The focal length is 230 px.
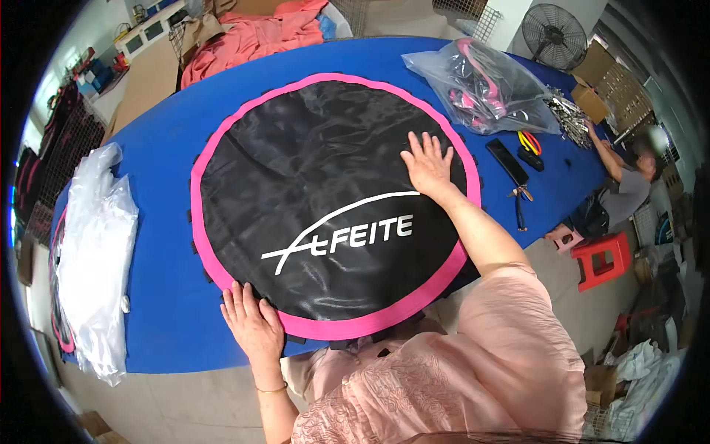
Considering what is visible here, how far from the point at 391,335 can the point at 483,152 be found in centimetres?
54.5

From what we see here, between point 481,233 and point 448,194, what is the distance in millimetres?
110

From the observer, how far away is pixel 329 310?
411mm

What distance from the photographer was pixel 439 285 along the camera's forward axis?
0.422 m

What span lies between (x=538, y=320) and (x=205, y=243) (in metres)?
0.605

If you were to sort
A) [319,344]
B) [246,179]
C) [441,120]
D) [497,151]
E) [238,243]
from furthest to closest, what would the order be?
[497,151], [441,120], [246,179], [238,243], [319,344]

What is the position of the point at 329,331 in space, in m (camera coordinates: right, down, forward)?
(-0.063, 0.206, 0.385)

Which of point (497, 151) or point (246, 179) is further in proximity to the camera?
point (497, 151)

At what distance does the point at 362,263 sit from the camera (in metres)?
0.442

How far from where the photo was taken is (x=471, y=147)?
0.583 metres

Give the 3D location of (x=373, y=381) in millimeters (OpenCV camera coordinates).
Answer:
(12, 197, 227)

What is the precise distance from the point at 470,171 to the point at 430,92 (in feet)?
1.090

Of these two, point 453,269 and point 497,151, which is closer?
point 453,269

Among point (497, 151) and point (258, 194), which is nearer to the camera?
point (258, 194)

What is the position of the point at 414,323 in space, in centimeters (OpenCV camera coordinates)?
(12.6, 25.9, 51.9)

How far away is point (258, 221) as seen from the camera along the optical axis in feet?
1.476

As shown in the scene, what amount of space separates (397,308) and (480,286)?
0.542 feet

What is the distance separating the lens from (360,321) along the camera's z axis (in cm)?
39.8

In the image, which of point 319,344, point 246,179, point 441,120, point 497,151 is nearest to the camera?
point 319,344

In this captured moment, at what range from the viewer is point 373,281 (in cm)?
43.1

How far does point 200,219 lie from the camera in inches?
16.95

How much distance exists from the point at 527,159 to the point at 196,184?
3.170ft

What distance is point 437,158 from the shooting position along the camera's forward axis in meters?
0.515
